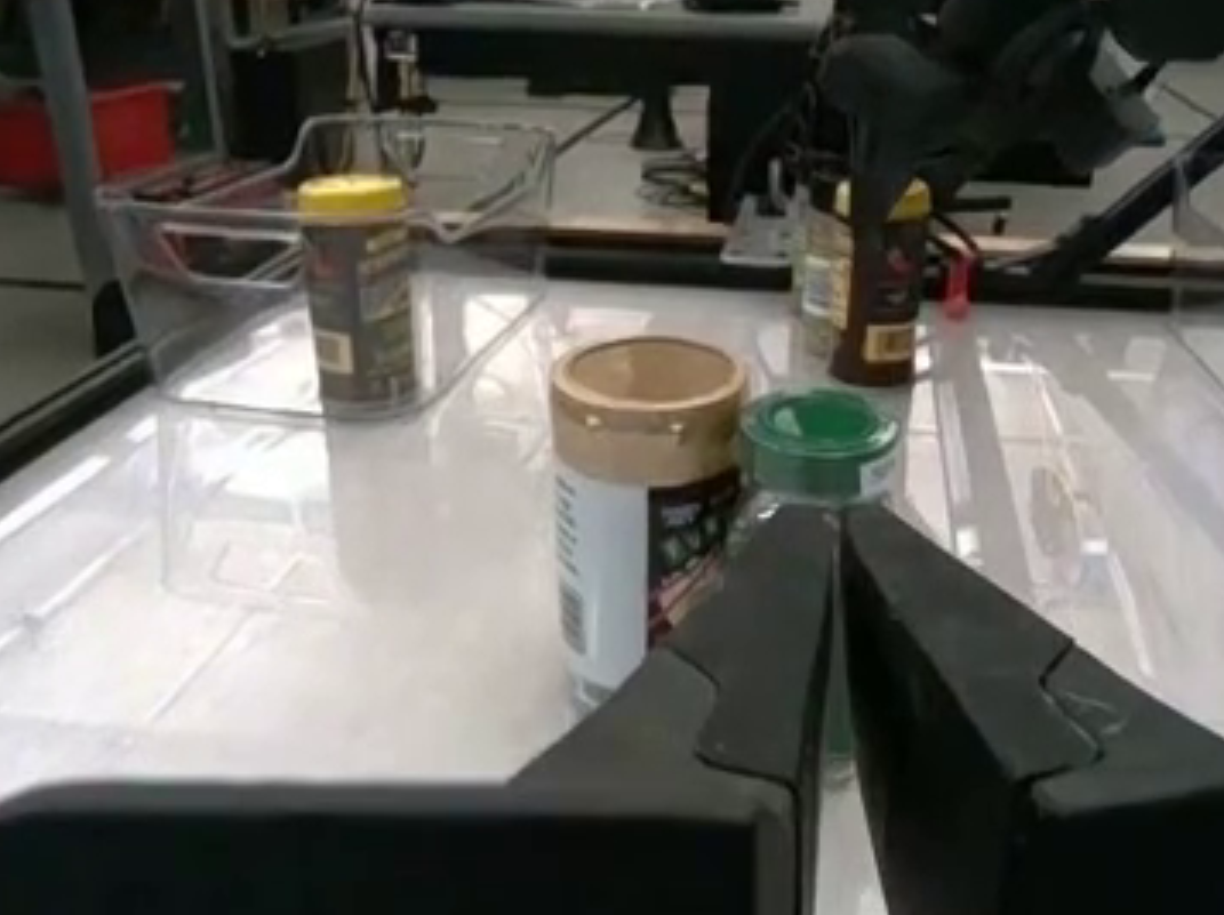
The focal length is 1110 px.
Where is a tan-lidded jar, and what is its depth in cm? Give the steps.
Position in the image: (642, 392)
Opposite edges: (557, 522), (728, 522)
Span in pixels = 728 − 557 = 171 px
Physical span ≈ 4.9 cm
Distance from the camera = focal length × physical span ÷ span in pixels = 1110 × 4.9 ÷ 171 = 31.8 cm
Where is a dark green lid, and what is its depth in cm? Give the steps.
Position in the image: (817, 436)
Opposite edges: (742, 447), (896, 447)
Span in pixels = 896 − 742 = 154 px
Physical span ≈ 4.0 cm
Distance from the camera = focal length × physical span ÷ span in pixels = 1110 × 4.0 ÷ 154 = 28.8 cm
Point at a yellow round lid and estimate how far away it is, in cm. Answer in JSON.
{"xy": [337, 193], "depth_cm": 52.4}
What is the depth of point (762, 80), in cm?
110.9
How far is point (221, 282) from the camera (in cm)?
54.7
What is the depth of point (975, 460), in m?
0.536
